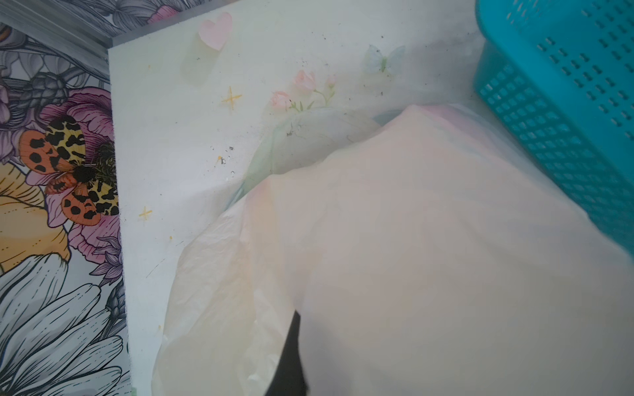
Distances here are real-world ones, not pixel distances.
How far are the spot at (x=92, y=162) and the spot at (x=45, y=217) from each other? 9.9 cm.
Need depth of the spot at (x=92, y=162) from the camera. 35.5 cm.
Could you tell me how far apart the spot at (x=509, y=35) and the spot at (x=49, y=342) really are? 54.6 cm.
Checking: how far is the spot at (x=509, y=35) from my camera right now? 13.7 cm.
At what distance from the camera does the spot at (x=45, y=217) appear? 29.2 cm.
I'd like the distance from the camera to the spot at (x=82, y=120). 34.8 cm.
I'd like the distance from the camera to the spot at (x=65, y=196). 31.6 cm.
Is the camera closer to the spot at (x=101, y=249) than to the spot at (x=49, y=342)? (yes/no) No.
